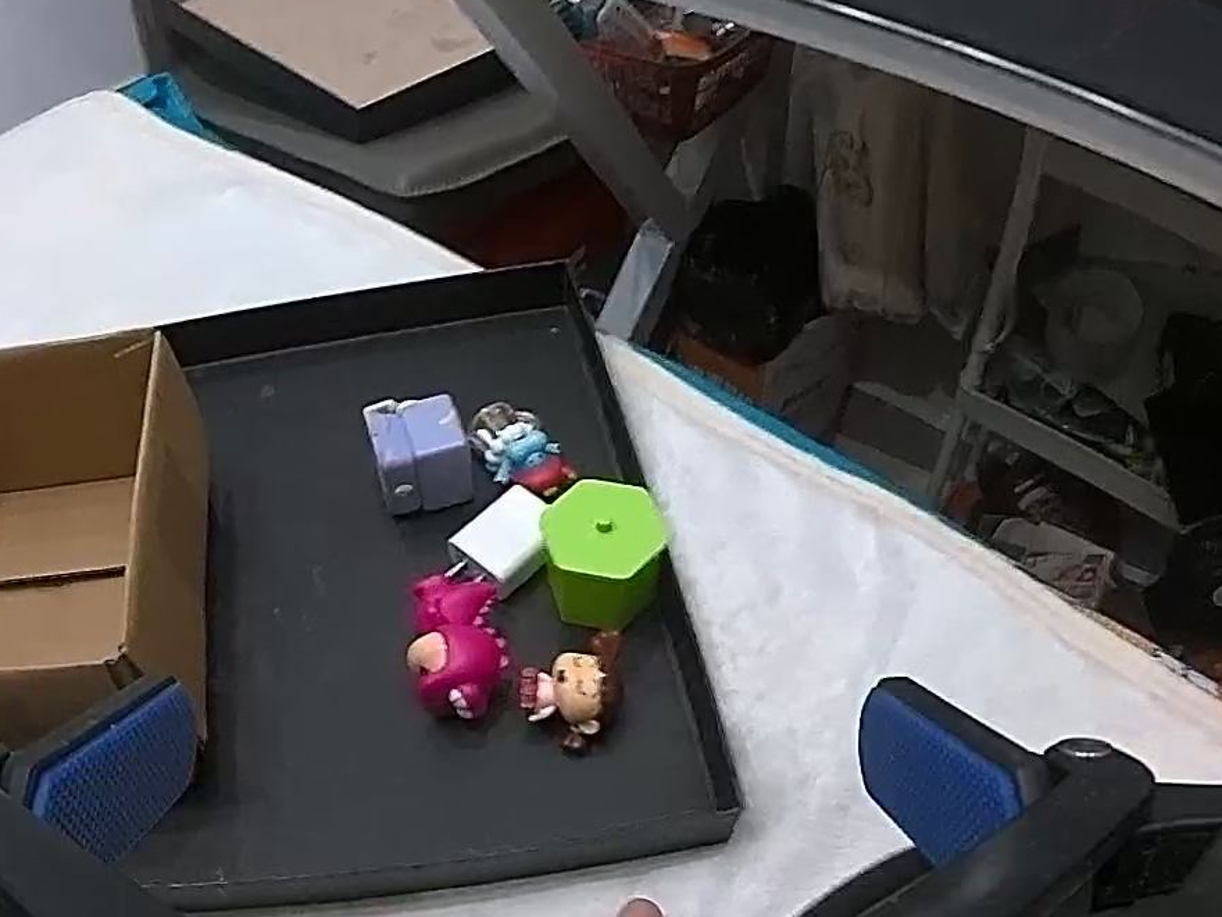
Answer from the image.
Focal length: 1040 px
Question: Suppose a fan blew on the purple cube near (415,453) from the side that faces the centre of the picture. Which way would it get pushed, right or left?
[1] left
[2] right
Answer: 1

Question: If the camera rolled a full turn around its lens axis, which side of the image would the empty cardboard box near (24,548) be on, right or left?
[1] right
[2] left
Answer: 2

